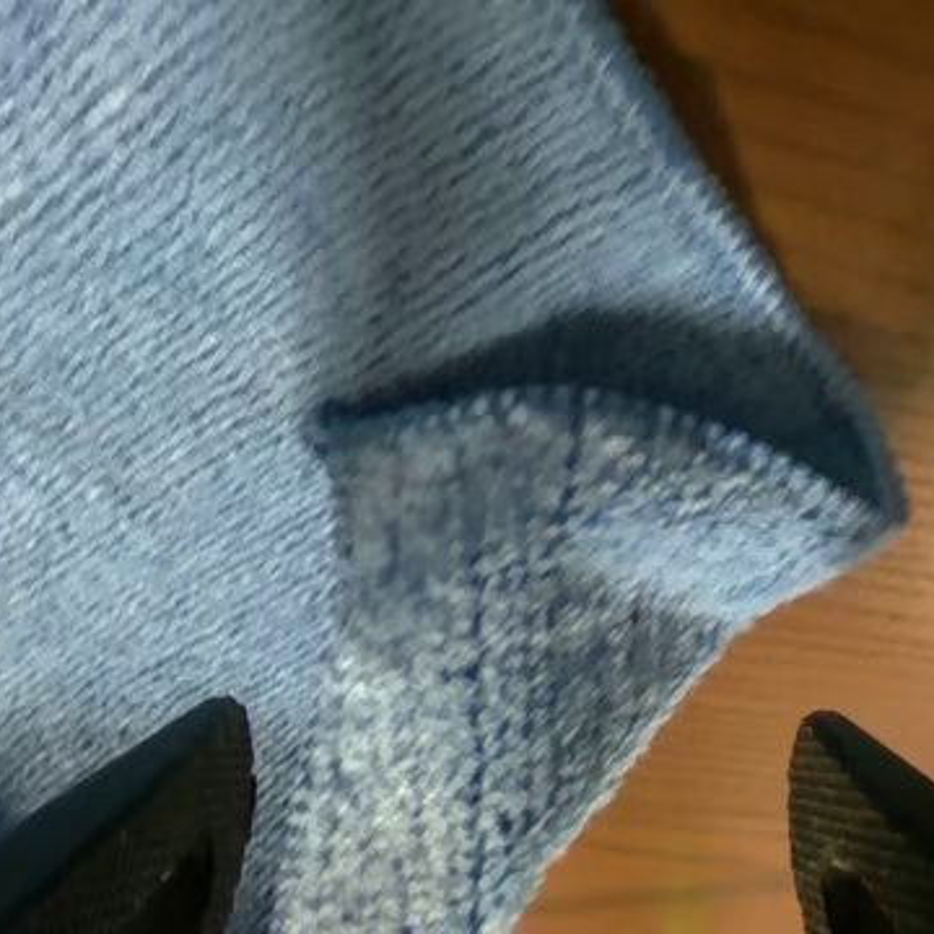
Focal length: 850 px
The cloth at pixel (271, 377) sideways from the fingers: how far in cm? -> I'd say 2.9 cm to the left.
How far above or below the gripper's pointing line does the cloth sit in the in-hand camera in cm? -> Offset is 4.0 cm up.
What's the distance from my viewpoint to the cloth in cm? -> 9.7 cm or so.
